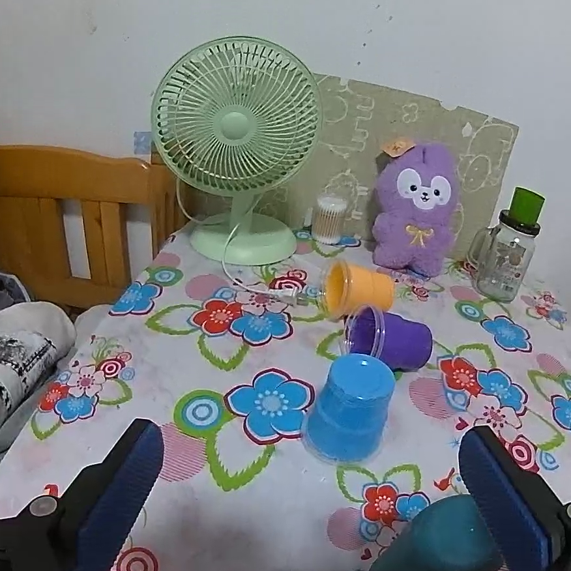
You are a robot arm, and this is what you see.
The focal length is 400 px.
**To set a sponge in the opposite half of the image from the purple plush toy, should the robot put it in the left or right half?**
Left.

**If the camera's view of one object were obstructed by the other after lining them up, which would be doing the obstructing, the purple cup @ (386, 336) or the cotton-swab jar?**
The purple cup.

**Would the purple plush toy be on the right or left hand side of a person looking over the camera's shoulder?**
Right.

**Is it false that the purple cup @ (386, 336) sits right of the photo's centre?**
No.

